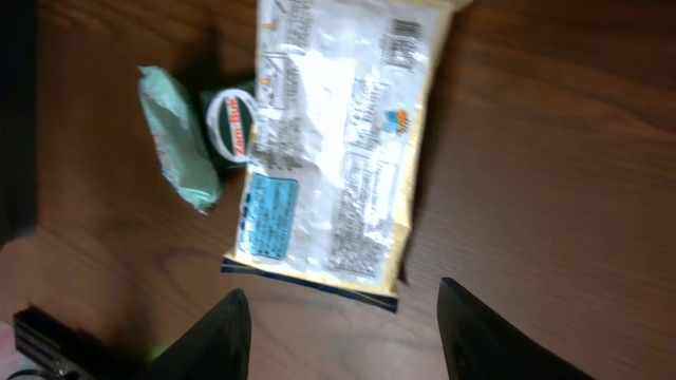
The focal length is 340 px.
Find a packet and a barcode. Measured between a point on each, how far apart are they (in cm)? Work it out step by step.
Packet: at (349, 51), depth: about 19.3 cm
Barcode: at (405, 30), depth: about 18.4 cm
Offset across the image: about 3.1 cm
Depth offset = 19.3 - 18.4 = 0.9 cm
Total distance = sqrt(offset across the image^2 + depth offset^2) = sqrt(3.1^2 + 0.9^2) = 3.2 cm
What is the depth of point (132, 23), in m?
0.316
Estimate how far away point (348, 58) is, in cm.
19.4
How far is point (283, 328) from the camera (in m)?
0.314
